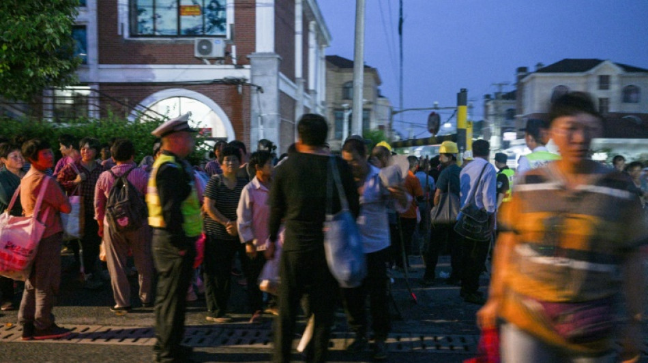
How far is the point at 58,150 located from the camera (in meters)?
15.1

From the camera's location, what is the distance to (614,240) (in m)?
2.70

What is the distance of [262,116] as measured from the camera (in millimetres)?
22047

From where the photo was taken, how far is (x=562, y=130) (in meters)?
2.82

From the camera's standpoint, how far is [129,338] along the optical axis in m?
6.07

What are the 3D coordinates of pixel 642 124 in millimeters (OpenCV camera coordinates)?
(29135, -5235, 56562)

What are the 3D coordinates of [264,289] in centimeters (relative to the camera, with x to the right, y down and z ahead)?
(-49, 90, 512)

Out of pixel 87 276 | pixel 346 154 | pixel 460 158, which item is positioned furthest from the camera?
pixel 460 158

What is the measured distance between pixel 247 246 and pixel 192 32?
17786 millimetres

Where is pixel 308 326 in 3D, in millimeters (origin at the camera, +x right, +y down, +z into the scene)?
(-123, 1165, 4965)

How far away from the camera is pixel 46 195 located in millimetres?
5934

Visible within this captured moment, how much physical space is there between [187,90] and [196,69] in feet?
2.68

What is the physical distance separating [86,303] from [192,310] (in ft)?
4.44

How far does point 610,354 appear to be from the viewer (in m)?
2.75

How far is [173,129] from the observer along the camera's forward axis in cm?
508

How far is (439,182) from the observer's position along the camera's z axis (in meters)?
8.71

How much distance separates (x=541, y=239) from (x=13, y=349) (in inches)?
195

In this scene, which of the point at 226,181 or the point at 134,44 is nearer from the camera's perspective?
the point at 226,181

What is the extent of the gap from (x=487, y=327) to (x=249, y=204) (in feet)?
11.5

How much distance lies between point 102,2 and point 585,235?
22010 mm

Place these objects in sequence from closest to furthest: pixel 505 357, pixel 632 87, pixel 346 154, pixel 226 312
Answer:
pixel 505 357, pixel 346 154, pixel 226 312, pixel 632 87

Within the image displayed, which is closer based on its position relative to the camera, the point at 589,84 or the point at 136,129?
the point at 136,129

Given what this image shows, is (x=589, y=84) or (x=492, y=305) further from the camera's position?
(x=589, y=84)
